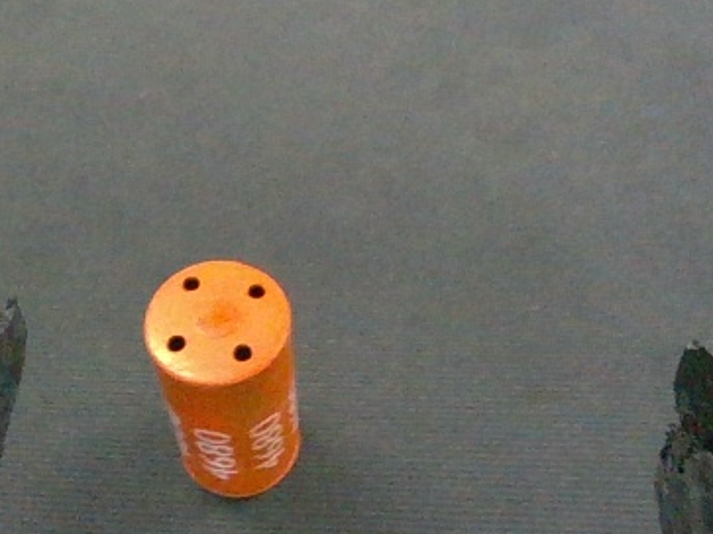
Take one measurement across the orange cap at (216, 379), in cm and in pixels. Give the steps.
Physical span ≈ 4.1 cm
Endpoints: (161, 383), (292, 374)
Span in pixels = √((292 - 161)² + (383 - 374)²) = 131 px
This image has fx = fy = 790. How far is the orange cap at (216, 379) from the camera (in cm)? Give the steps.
Distance = focal length · physical span / span in pixels = 790 · 4.1 / 131 = 24.7 cm
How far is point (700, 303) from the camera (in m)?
0.326
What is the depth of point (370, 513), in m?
0.271
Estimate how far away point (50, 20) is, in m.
0.533
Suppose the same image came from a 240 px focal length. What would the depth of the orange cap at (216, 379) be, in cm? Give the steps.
Distance = focal length · physical span / span in pixels = 240 · 4.1 / 131 = 7.5 cm
